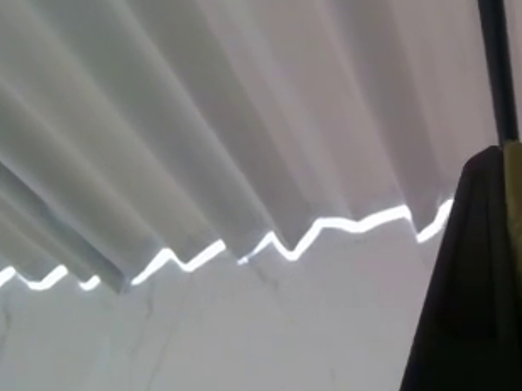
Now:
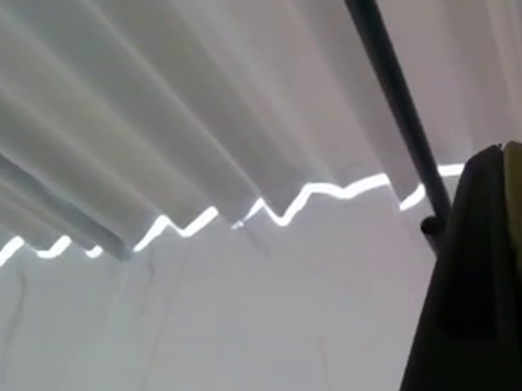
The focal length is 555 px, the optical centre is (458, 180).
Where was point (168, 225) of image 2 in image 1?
[170, 259]
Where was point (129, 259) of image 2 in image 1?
[127, 293]
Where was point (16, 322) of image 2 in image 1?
out of view
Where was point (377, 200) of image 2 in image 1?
[393, 235]
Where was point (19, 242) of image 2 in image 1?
[10, 272]
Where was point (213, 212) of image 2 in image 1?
[220, 245]
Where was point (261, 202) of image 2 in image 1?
[270, 235]
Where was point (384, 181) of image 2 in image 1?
[403, 214]
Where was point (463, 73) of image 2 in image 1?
[490, 99]
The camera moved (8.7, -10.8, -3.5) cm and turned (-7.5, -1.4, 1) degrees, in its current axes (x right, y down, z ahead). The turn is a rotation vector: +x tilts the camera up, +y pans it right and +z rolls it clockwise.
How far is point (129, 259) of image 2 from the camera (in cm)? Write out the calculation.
In image 1: (127, 293)
Lens distortion: small
Without the rotation = (127, 293) rotated by (7.5, 1.4, -1) degrees = (152, 223)
Shift in y = 223 − 259 = -36 px
Pixels from centre = 223 − 180 = 43 px
Depth = (focal length × move down − pixels from centre × move ahead) / shift = (555 × (-10.8) − 43 × (-3.5)) / (-36) = (-5994 − (-150.5)) / (-36) = -5843.5 / (-36) = 162.3 cm
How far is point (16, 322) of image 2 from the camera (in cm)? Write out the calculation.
In image 1: out of view, so can't triangulate
Depth by eye ≈ 160.4 cm
